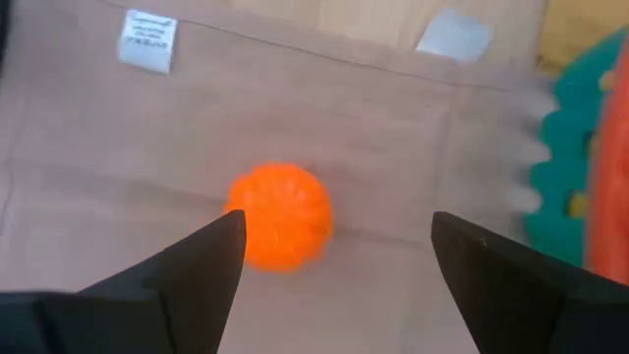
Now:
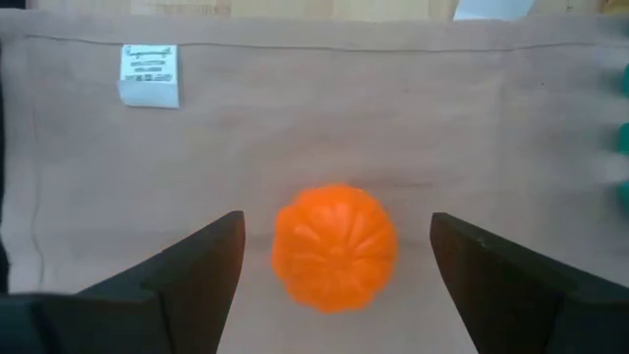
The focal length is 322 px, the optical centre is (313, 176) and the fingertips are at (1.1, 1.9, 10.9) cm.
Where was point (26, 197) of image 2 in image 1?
[7, 126]
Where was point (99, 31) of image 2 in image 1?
out of view
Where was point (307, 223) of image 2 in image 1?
[256, 191]
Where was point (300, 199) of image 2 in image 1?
[255, 171]
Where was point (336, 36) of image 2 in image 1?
[319, 43]
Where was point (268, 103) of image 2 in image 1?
[248, 87]
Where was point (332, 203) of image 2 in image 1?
[282, 179]
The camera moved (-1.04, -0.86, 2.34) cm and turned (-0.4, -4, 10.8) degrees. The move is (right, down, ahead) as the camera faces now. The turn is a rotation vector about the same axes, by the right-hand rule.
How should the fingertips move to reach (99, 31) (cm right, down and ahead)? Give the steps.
Match in image 1: out of view, so can't triangulate
Estimated depth ≈ 14.6 cm
Right of the camera ≈ -9.8 cm
Down from the camera ≈ -6.7 cm
From the fingertips = (right, down, depth) − fingertips = (-9.8, -6.7, 14.6) − (1.1, 1.9, 10.9) = (-10.9, -8.6, 3.7) cm
Would the fingertips close on that exact spot? no
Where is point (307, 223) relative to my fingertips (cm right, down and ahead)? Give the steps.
Match in image 1: (256, 191)
Lens distortion: small
Corrected for the turn = (256, 191) rotated by (0.4, 4, -10.8) degrees = (282, 197)
Shift in y = 197 − 223 = -26 px
Pixels from centre = 197 − 176 = 21 px
Depth = (focal length × move down − pixels from centre × move ahead) ÷ shift = (322 × (-0.86) − 21 × 2.34) ÷ (-26) = (-276.92 − 49.14) ÷ (-26) = -326.06 ÷ (-26) = 12.5 cm
Right of the camera = (x − centre x) × depth ÷ focal length = (307 − 313) × 12.5 ÷ 322 = -0.2 cm
Down from the camera = (y − centre y) × depth ÷ focal length = (223 − 176) × 12.5 ÷ 322 = 1.8 cm
From the fingertips = (right, down, depth) − fingertips = (-0.2, 1.8, 12.5) − (1.1, 1.9, 10.9) = (-1.3, -0.1, 1.6) cm
Would the fingertips close on that exact spot? maybe
